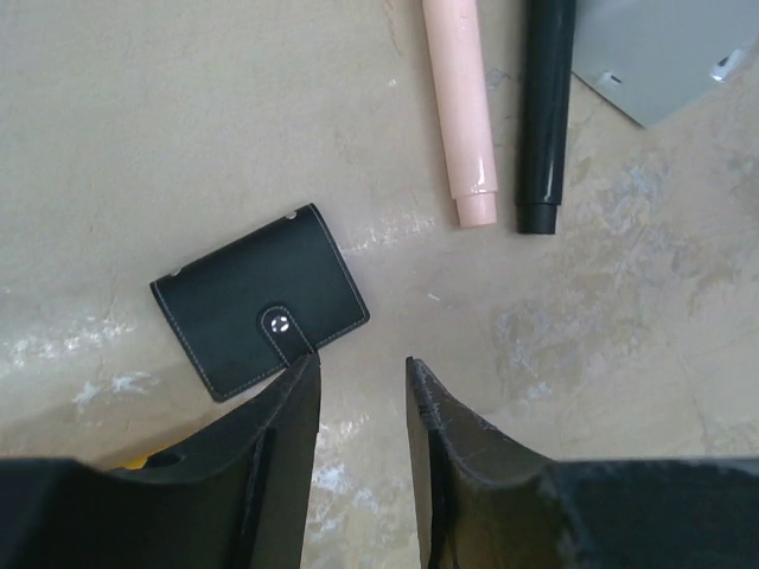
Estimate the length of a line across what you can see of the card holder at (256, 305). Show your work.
Actual size: about 10.2 cm
Opposite edges: (182, 344), (344, 263)
Apparent size = sqrt((344 - 182)^2 + (344 - 263)^2) = 181 px
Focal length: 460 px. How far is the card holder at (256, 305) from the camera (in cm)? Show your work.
Distance from the camera = focal length * actual size / apparent size = 460 * 10.2 / 181 = 25.9 cm
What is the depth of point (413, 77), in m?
0.309
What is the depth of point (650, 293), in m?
0.377
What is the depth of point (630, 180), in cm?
36.8
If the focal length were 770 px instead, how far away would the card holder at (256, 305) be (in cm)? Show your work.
Distance from the camera = focal length * actual size / apparent size = 770 * 10.2 / 181 = 43.4 cm
